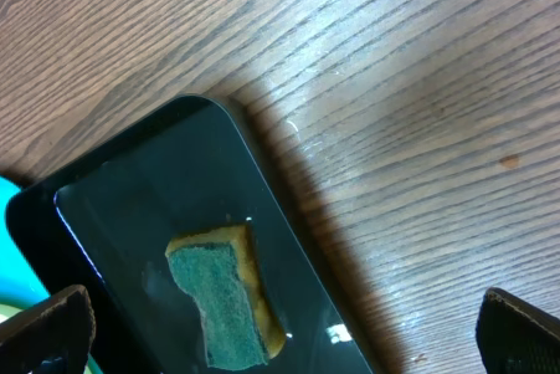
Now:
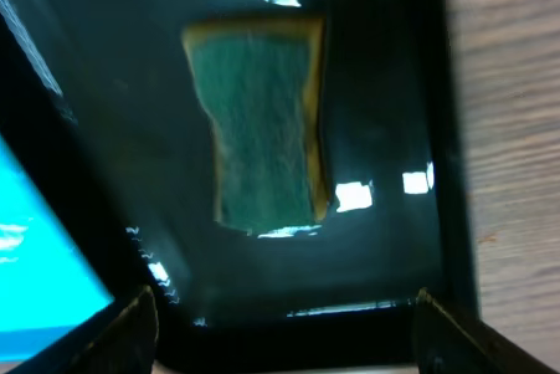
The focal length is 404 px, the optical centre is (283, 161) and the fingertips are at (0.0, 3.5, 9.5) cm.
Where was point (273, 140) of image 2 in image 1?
[225, 304]
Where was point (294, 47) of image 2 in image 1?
[223, 247]
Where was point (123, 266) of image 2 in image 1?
out of view
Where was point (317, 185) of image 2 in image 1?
[267, 330]
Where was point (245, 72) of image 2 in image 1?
[198, 266]
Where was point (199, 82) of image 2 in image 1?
[175, 274]
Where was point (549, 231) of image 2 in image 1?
[466, 347]
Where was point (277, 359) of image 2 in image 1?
out of view
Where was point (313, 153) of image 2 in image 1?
[259, 308]
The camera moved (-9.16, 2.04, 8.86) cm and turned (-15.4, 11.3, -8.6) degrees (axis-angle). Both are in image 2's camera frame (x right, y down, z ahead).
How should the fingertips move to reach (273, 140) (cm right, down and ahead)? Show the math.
Match in image 1: (225, 304)
Lens distortion: small
Corrected for the turn = (225, 304) rotated by (15.4, -11.3, 8.6) degrees = (133, 178)
Shift in x = 133 - 273 = -140 px
Pixels from centre = 133 - 283 = -150 px
Depth = (focal length × move right - pixels from centre × move ahead) / shift = (404 × (-9.16) - (-150) × 8.86) / (-140) = (-3700.64 - (-1329)) / (-140) = -2371.64 / (-140) = 16.9 cm
Right of the camera = (x - centre x) × depth / focal length = (273 - 283) × 16.9 / 404 = -0.4 cm
Down from the camera = (y - centre y) × depth / focal length = (140 - 161) × 16.9 / 404 = -0.9 cm
From the fingertips = (right, down, depth) - fingertips = (-0.4, -0.9, 16.9) - (0.0, 3.5, 9.5) = (-0.4, -4.4, 7.4) cm
Between the fingers? no
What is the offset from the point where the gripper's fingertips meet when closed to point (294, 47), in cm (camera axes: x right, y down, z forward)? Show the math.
Match in image 1: (223, 247)
Lens distortion: small
Corrected for the turn = (223, 247) rotated by (15.4, -11.3, 8.6) degrees = (135, 122)
Shift in x = 135 - 294 = -159 px
Pixels from centre = 135 - 283 = -148 px
Depth = (focal length × move right - pixels from centre × move ahead) / shift = (404 × (-9.16) - (-148) × 8.86) / (-159) = (-3700.64 - (-1311.28)) / (-159) = -2389.36 / (-159) = 15.0 cm
Right of the camera = (x - centre x) × depth / focal length = (294 - 283) × 15.0 / 404 = 0.4 cm
Down from the camera = (y - centre y) × depth / focal length = (47 - 161) × 15.0 / 404 = -4.2 cm
From the fingertips = (right, down, depth) - fingertips = (0.4, -4.2, 15.0) - (0.0, 3.5, 9.5) = (0.4, -7.7, 5.5) cm
Between the fingers? no
